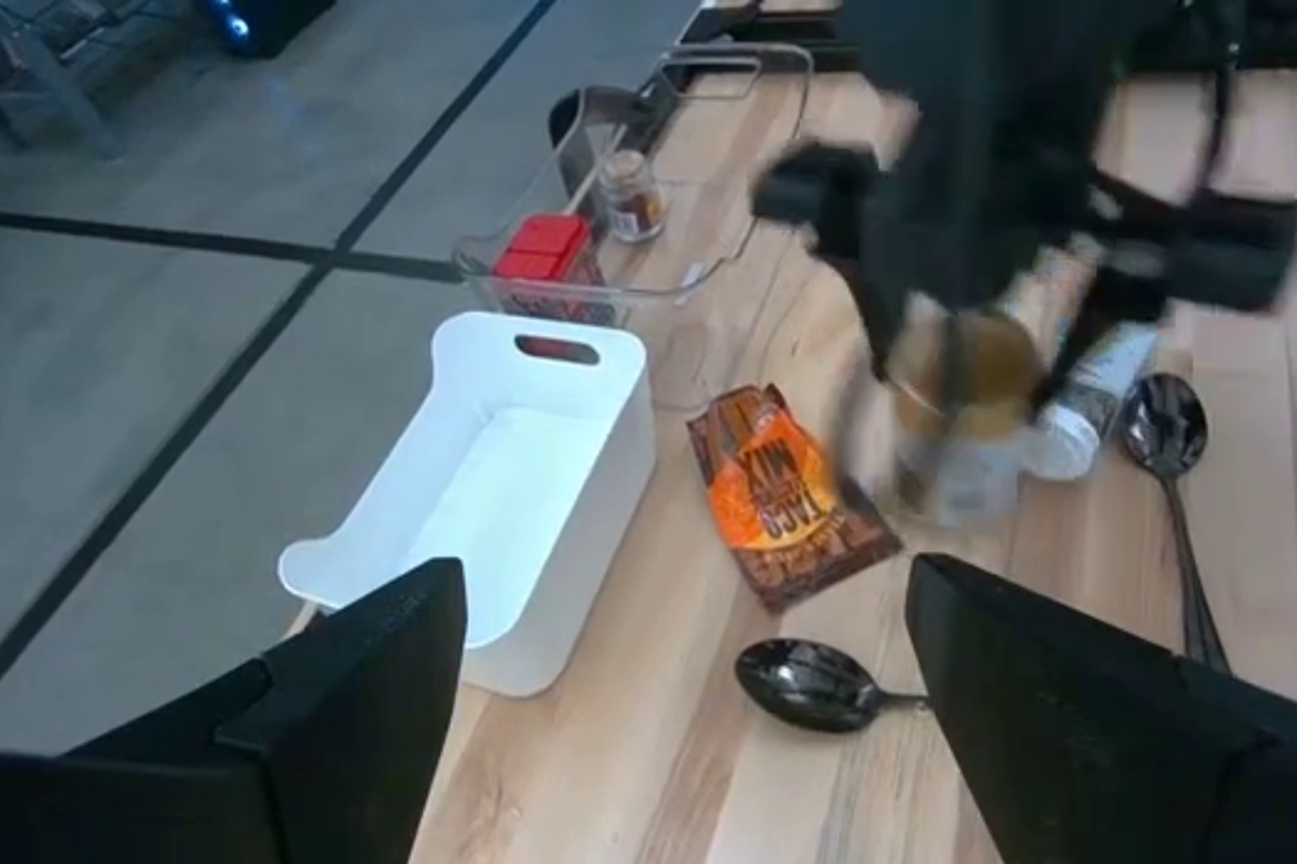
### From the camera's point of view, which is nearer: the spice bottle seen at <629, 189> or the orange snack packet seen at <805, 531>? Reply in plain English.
The orange snack packet is nearer the lens.

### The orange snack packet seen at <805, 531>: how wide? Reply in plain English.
2.9 inches or so.

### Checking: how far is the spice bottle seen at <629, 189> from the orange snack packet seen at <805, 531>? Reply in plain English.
roughly 11.8 inches

